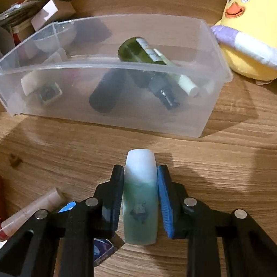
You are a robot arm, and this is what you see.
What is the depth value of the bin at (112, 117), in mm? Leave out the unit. 156
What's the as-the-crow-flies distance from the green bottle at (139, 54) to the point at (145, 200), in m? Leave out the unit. 0.147
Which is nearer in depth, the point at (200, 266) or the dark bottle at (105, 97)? point at (200, 266)
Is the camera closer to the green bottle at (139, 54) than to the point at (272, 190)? No.
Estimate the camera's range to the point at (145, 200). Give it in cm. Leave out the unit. 10.3
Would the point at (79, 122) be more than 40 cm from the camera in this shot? No.
